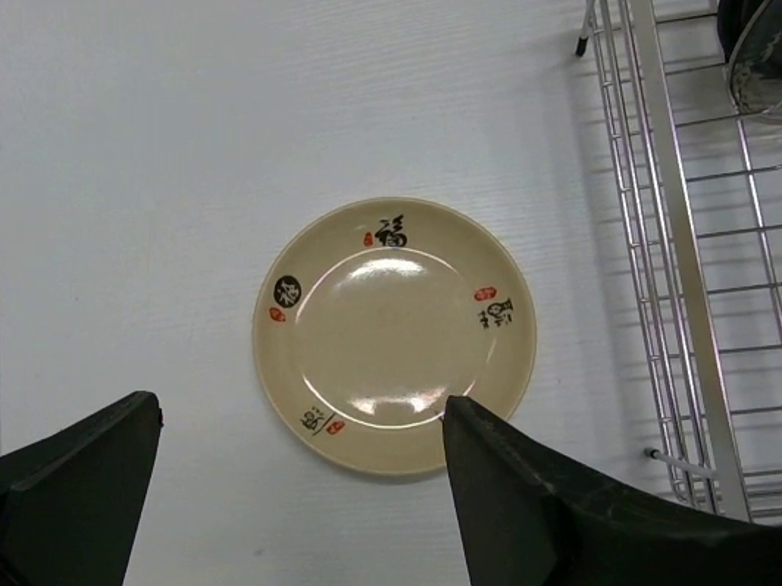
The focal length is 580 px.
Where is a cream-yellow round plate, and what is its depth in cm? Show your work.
Location: (393, 309)
Edge pixels: (281, 417), (503, 250)
Apparent size = √((503 - 281)² + (417 - 250)²) = 278 px
True size ≈ 15.1 cm
Distance = focal length × true size / apparent size = 580 × 15.1 / 278 = 31.5 cm
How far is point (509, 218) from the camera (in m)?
0.327
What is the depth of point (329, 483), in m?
0.320
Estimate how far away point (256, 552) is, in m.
0.320
